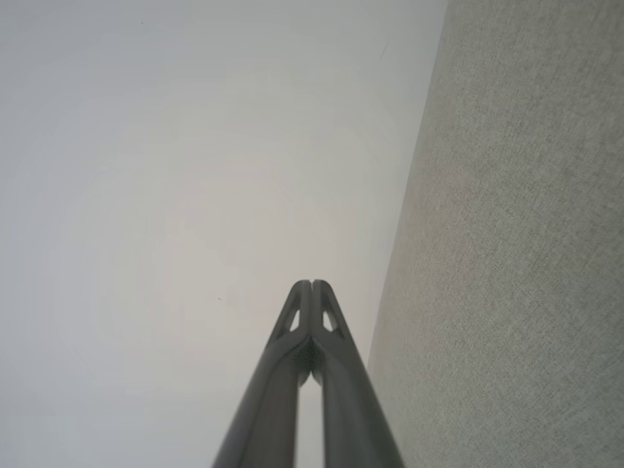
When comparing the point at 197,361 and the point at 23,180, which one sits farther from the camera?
the point at 197,361

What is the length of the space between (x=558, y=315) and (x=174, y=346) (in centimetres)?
68.5

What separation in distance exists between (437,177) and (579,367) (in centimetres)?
18.4

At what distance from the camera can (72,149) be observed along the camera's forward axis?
485 millimetres

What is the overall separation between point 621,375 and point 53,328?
32.33 inches

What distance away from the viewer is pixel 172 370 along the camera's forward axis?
69.4 centimetres

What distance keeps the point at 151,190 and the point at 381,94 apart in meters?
0.40

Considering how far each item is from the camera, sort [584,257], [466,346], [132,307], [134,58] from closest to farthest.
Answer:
[584,257]
[466,346]
[134,58]
[132,307]

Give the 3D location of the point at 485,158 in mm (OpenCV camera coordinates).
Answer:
(115, -49, 213)

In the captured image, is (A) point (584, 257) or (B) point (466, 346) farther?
(B) point (466, 346)

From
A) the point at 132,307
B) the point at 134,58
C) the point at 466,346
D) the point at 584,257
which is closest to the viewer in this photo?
the point at 584,257

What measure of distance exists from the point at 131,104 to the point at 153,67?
0.213 feet

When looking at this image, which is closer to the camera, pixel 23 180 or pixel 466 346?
pixel 466 346

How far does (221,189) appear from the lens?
546 mm

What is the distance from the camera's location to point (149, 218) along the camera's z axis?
0.55m

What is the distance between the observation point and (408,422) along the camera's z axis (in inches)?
14.41

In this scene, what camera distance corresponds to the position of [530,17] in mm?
170

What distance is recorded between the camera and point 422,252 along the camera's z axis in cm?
32.4

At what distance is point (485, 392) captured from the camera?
0.21 meters

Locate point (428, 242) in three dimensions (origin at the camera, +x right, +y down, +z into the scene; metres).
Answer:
(0.111, 0.009, 0.310)

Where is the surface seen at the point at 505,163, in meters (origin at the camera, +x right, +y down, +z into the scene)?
(0.115, -0.042, 0.191)

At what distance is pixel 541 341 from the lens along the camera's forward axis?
16.4cm

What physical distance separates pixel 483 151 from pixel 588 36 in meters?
0.09
